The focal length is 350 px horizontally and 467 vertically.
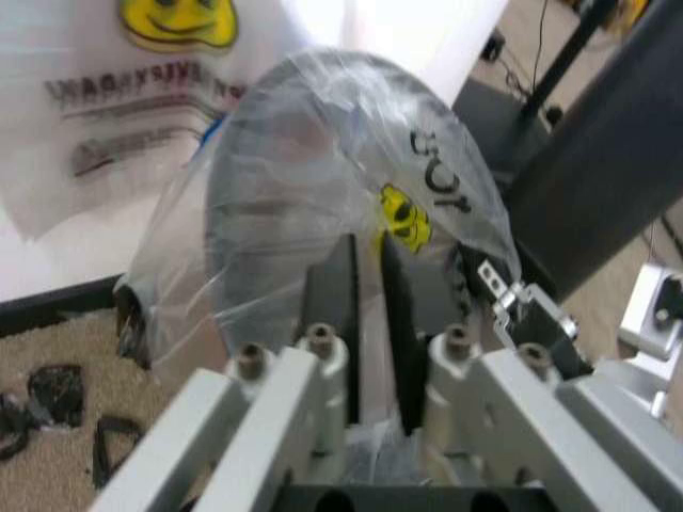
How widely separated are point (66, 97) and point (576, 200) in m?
0.76

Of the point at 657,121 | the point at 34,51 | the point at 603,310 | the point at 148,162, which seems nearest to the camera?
the point at 34,51

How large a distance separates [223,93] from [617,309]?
1197 millimetres

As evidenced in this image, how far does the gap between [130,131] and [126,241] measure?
14.7cm

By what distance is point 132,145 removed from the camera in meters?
0.36

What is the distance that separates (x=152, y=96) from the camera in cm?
34.0

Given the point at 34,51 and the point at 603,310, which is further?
the point at 603,310

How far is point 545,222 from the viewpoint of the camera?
0.69 meters

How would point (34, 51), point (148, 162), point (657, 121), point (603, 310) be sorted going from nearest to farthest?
point (34, 51) < point (148, 162) < point (657, 121) < point (603, 310)

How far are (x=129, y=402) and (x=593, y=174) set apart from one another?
801 millimetres

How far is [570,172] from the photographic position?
0.64m

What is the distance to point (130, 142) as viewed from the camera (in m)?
0.36

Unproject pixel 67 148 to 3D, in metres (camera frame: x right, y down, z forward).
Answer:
(-0.252, -0.076, 0.318)

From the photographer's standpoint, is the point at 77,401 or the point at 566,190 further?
the point at 566,190

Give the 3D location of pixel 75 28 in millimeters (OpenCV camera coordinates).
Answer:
(-203, -132, 264)

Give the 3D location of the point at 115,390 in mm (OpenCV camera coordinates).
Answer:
(-306, 136, 470)

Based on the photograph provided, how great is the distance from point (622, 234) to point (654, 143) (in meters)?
0.13

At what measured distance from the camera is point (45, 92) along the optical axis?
0.28 meters

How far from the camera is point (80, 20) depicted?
0.26 m

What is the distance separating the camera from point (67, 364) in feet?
1.51

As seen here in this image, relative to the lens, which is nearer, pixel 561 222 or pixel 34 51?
pixel 34 51

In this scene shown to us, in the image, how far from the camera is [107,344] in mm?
491

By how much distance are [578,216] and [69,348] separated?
85.4cm
